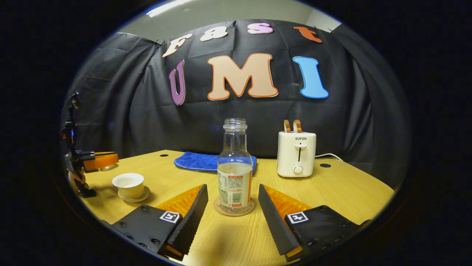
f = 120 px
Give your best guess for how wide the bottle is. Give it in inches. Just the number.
2.1

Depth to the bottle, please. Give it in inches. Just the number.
6.9

